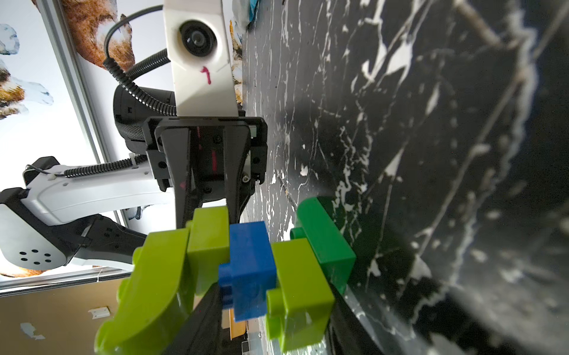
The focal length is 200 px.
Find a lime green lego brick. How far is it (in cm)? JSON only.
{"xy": [206, 269], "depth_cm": 7.9}
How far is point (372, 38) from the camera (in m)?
0.07
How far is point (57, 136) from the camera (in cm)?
63.1
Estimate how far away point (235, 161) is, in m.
0.14
